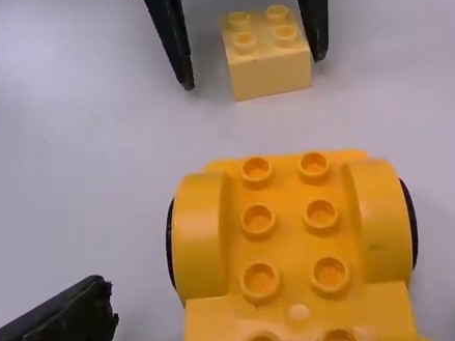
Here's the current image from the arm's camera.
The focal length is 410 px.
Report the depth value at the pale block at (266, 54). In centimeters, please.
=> 15.5
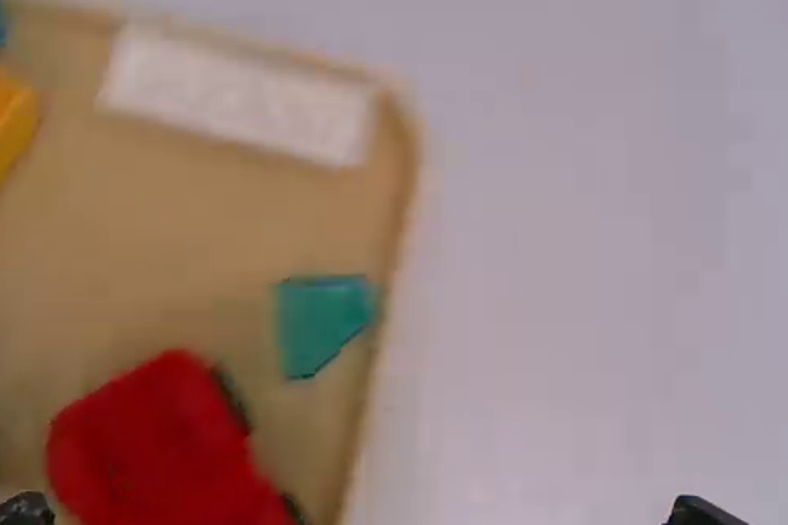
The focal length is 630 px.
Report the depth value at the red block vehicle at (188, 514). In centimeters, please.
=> 18.8
